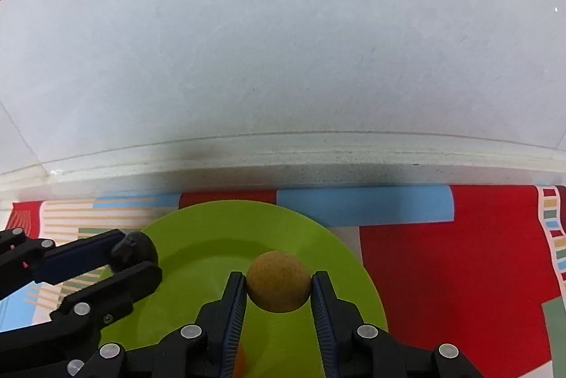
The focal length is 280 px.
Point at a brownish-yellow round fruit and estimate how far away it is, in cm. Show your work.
Pixel: (278, 280)
Opposite edges: (246, 281), (310, 281)
Size in the image = 310 − 246 = 64 px
Physical size ≈ 2.7 cm
Distance from the camera = focal length × physical size ÷ size in the image = 280 × 2.7 ÷ 64 = 11.8 cm
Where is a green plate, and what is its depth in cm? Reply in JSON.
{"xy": [205, 241], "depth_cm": 20.9}
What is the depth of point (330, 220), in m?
0.219
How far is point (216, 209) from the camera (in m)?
0.219
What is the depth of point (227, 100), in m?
0.186
